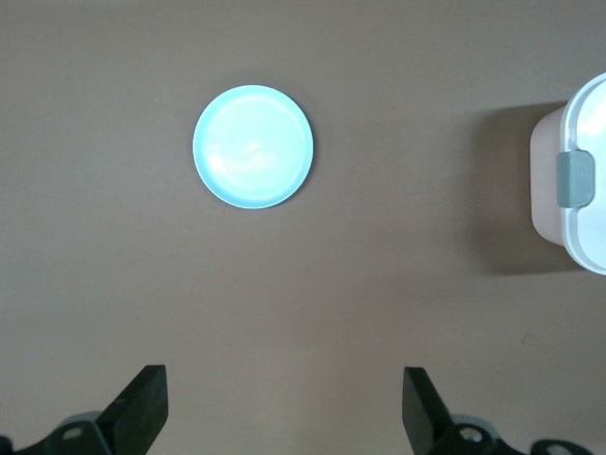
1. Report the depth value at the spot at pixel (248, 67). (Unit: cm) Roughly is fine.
~62 cm.
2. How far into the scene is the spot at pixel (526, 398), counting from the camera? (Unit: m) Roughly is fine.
~0.65 m.
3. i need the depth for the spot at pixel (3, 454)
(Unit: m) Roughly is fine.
~0.10 m.
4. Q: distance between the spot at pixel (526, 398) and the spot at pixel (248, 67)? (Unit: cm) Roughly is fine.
~70 cm.
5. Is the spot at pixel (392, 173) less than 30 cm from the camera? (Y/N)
N.
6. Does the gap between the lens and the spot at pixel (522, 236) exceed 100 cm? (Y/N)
N.
